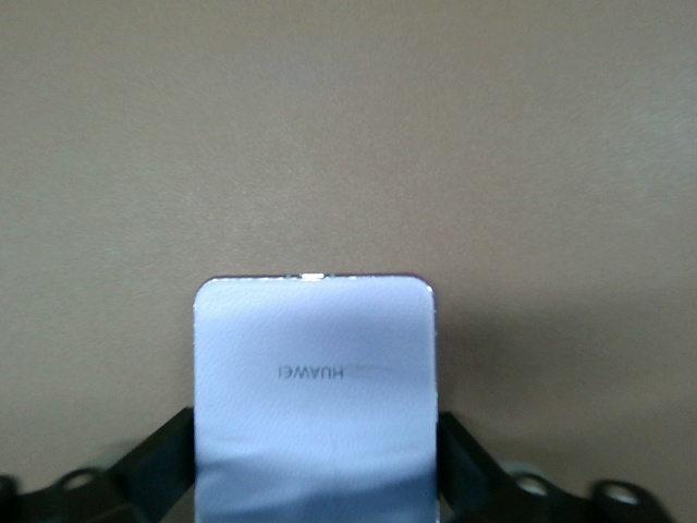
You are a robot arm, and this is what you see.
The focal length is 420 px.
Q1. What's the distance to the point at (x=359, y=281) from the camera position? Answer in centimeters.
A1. around 13.5 cm

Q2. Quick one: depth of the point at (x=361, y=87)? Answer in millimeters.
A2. around 151 mm

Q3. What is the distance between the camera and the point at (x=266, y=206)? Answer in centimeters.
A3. around 15.0 cm

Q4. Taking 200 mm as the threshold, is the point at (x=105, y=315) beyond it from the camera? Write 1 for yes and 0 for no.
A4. 0

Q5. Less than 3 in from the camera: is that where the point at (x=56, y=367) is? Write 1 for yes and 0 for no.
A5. 0

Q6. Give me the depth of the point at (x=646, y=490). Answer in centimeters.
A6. around 13.5 cm

